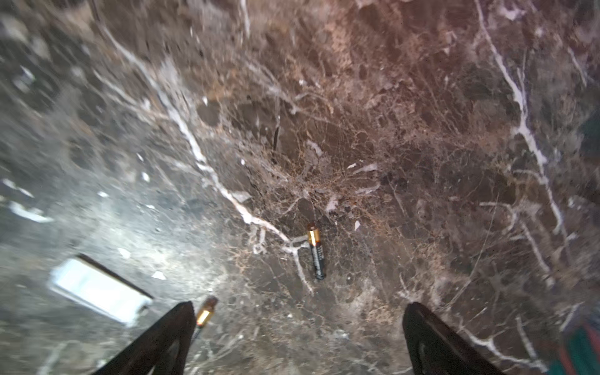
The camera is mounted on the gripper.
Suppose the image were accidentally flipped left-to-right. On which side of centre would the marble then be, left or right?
Right.
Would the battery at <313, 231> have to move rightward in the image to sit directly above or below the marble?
No.
